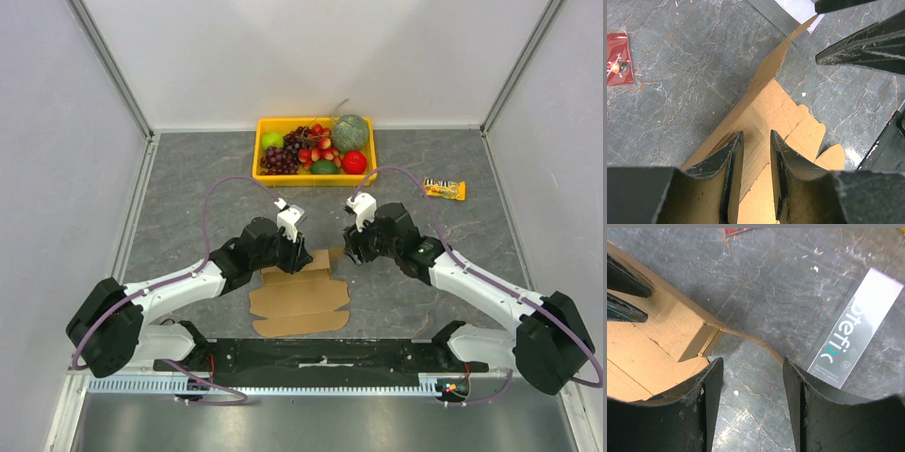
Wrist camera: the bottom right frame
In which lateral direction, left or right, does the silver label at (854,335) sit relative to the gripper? Right.
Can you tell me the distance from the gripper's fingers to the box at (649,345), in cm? About 18.6 cm.
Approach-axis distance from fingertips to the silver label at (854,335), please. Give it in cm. About 5.3 cm.
